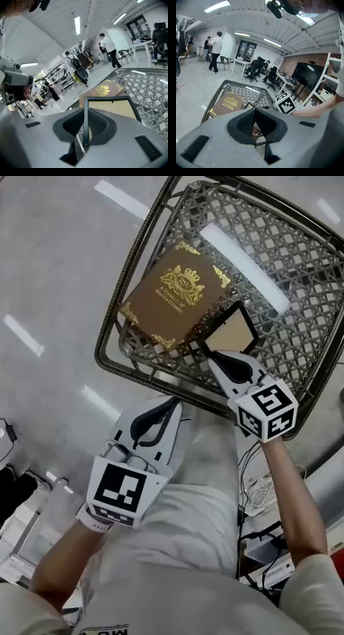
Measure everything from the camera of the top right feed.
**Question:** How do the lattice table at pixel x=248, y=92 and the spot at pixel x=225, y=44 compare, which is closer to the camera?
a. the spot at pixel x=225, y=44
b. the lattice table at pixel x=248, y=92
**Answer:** b

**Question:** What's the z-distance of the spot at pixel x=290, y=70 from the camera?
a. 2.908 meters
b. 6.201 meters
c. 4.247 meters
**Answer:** a

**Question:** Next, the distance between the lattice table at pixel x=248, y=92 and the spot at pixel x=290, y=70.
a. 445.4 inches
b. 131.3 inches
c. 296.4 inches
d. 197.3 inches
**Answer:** b

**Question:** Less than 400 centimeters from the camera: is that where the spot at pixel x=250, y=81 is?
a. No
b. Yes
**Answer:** b

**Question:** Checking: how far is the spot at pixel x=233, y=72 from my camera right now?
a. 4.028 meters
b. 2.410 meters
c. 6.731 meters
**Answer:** b

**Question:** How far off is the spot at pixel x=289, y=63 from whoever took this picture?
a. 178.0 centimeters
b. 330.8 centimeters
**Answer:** b

